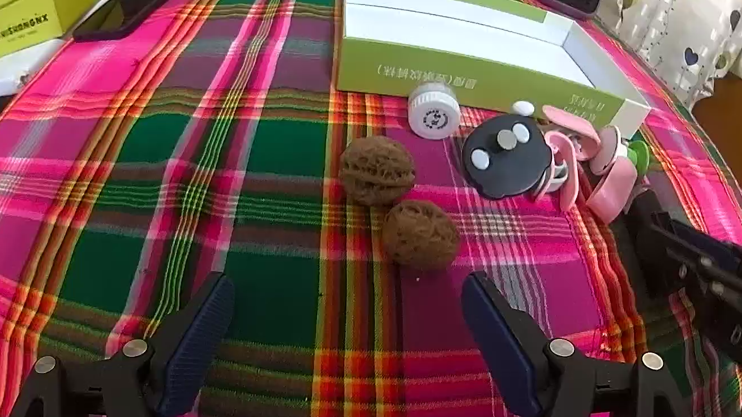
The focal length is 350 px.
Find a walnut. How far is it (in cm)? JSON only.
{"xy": [376, 165], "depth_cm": 13.5}
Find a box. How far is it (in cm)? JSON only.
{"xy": [499, 50], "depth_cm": 26.6}
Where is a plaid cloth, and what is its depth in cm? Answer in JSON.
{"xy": [172, 153], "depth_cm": 15.8}
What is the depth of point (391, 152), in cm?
13.5
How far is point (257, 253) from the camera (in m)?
0.131
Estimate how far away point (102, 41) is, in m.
0.233
